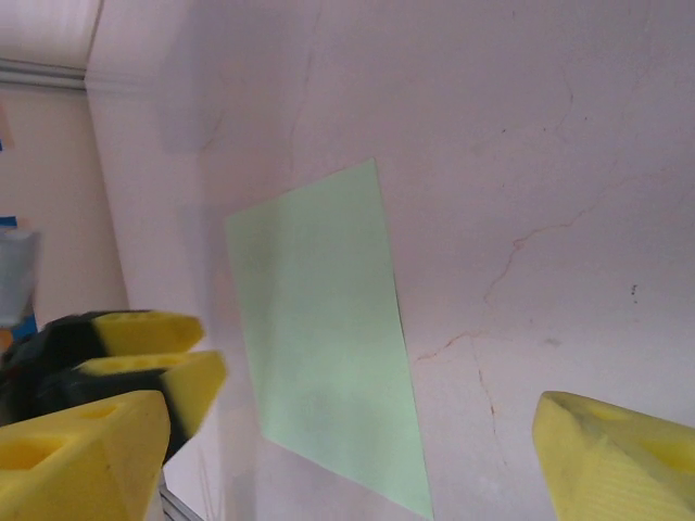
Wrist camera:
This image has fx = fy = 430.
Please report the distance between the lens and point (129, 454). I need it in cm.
8.1 cm or so.

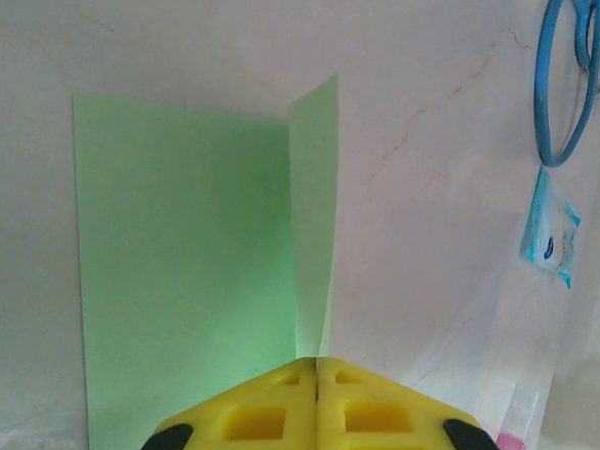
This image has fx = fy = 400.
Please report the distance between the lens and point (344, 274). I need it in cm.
18.1 cm or so.

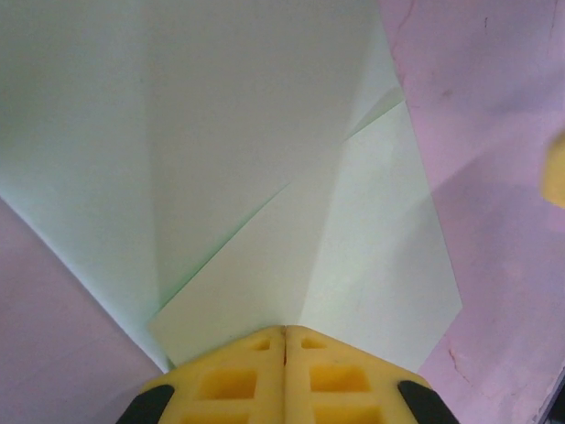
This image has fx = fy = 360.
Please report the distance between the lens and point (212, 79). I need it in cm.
7.5 cm or so.

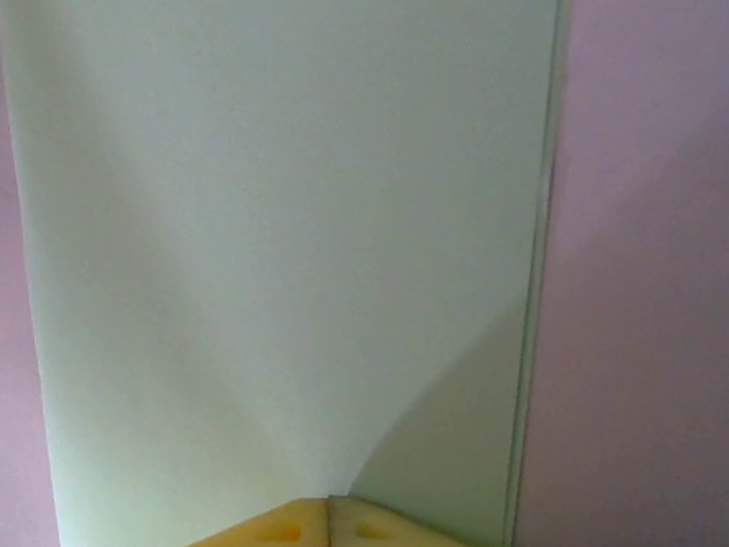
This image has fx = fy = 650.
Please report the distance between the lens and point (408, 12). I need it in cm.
6.8 cm or so.

